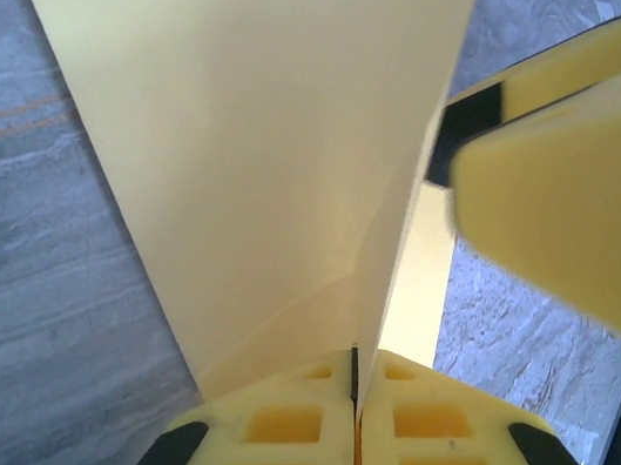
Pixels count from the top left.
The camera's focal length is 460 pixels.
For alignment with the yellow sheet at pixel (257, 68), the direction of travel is left.
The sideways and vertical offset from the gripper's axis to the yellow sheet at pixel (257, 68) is 2.1 cm left and 5.6 cm up.
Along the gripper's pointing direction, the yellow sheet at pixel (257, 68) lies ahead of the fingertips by 2.8 cm.
